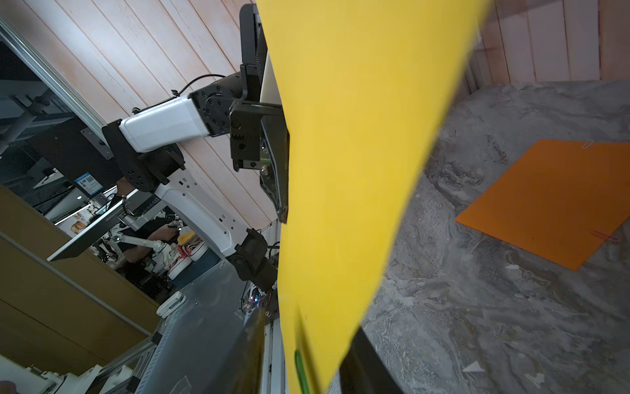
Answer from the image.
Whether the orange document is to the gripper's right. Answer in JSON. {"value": true}
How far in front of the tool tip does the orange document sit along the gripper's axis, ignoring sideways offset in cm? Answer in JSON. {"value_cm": 21.6}
